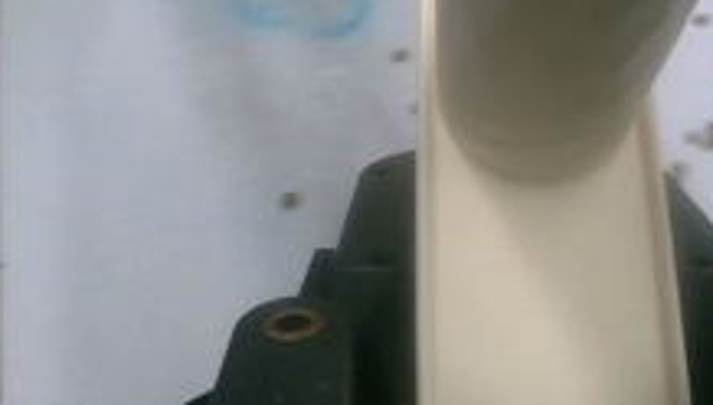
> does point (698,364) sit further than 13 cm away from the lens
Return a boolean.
false
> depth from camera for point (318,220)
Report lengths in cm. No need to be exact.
~22 cm
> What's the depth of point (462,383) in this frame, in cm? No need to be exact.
~7 cm
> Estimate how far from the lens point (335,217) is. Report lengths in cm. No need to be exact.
~22 cm
